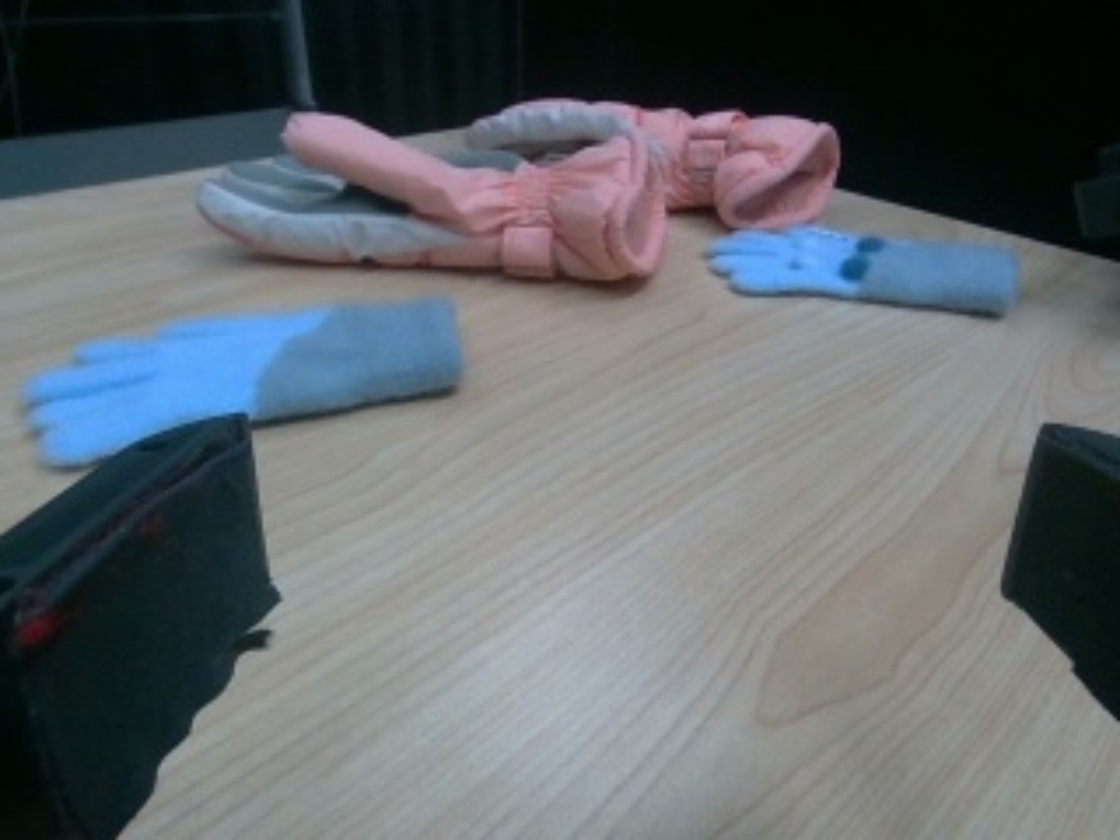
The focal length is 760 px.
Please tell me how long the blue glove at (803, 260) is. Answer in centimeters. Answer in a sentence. The estimated length of the blue glove at (803, 260) is 13.2 centimeters.
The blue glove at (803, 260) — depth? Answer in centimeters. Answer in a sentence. The range from the camera to the blue glove at (803, 260) is 35.0 centimeters.
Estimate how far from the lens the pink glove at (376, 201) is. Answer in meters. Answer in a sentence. The pink glove at (376, 201) has a depth from the camera of 0.339 meters.
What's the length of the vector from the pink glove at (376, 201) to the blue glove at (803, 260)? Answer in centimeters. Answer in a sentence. distance from the pink glove at (376, 201) to the blue glove at (803, 260) is roughly 19.6 centimeters
